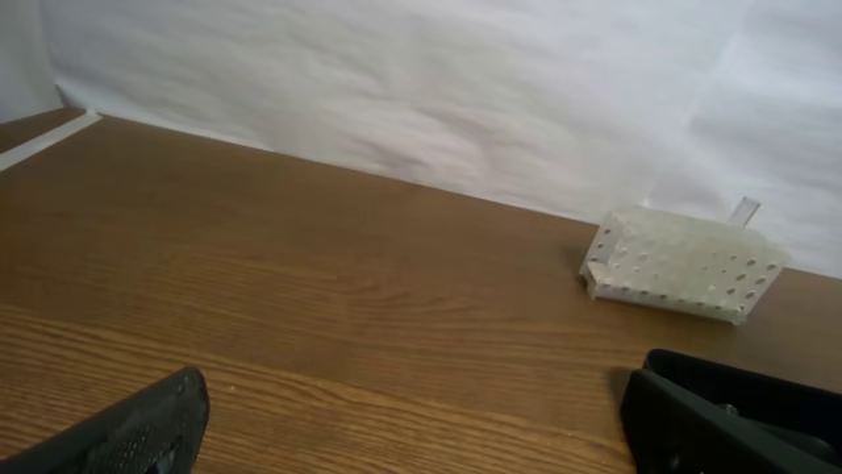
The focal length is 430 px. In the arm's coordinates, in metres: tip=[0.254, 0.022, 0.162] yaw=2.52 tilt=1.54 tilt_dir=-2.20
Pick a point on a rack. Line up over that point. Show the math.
Rack: at (678, 265)
Where the gripper would land: below the image
Offset right in the image ≈ 0.282 m
Offset up in the image ≈ 0.325 m
Image right, in the arm's axes = (cos(yaw), sin(yaw)) = (cos(2.52), sin(2.52)) = (-0.813, 0.582)
Image up, in the arm's axes = (-sin(yaw), cos(yaw)) = (-0.582, -0.813)
Move = offset right × image right + offset up × image up = 0.282 × (-0.813, 0.582) + 0.325 × (-0.582, -0.813) = (-0.418, -0.100) m
Goal = tip + move = (0.254, 0.022) + (-0.418, -0.100) = (-0.164, -0.078) m
Length of the move = √((-0.418)² + (-0.100)²) = 0.430 m
Lined up before moving (within 0.02 m)? 0.430 ≥ 0.02, so no
